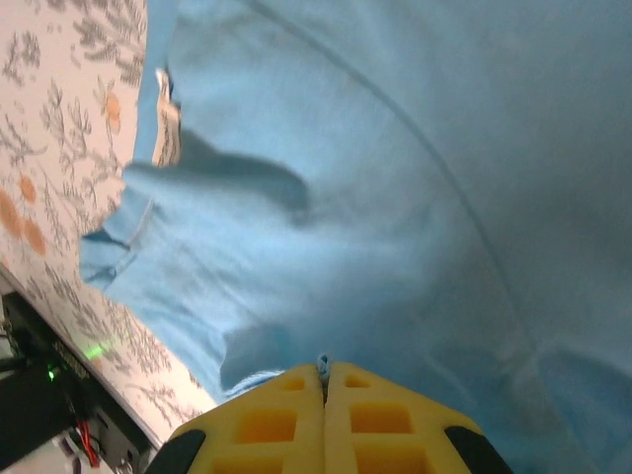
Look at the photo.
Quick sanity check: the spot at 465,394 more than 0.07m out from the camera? Yes.
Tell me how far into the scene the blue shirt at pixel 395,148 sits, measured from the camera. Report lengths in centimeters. 10.8cm.
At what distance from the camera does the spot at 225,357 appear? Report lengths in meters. 0.169m.
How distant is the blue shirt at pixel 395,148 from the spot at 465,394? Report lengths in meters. 0.076m.
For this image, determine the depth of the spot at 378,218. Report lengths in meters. 0.115m.
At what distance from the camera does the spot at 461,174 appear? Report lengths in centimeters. 10.1cm.
